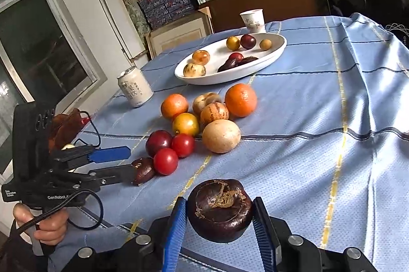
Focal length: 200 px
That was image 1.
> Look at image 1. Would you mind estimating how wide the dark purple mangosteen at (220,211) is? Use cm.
4 cm.
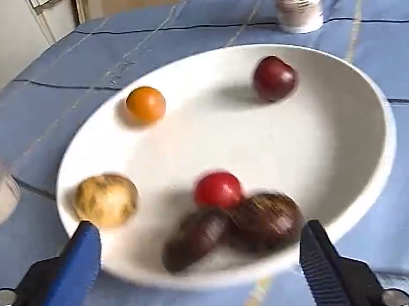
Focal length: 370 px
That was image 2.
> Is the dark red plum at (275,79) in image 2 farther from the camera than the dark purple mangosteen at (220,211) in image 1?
Yes.
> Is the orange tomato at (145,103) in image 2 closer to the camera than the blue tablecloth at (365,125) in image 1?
No.
